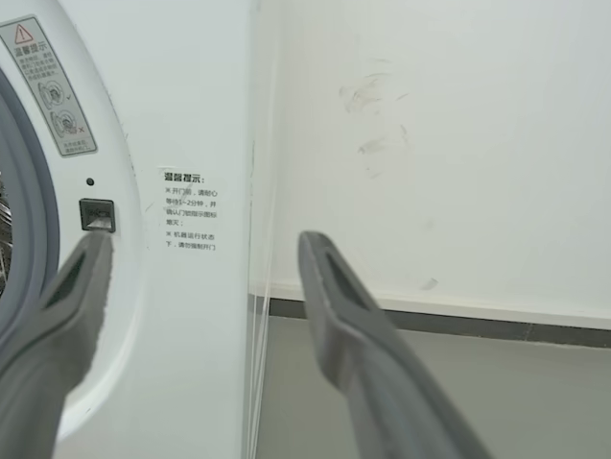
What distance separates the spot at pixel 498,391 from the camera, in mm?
Around 906 millimeters.
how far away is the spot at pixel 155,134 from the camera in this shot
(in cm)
Approximately 24.7 centimeters.
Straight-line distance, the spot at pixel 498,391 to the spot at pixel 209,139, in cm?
Close to 82.3 centimeters.
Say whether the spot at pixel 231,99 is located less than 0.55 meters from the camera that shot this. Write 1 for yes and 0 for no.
1
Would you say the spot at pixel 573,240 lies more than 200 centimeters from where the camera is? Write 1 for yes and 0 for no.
0
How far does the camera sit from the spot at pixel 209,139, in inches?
Maybe 9.8 inches.
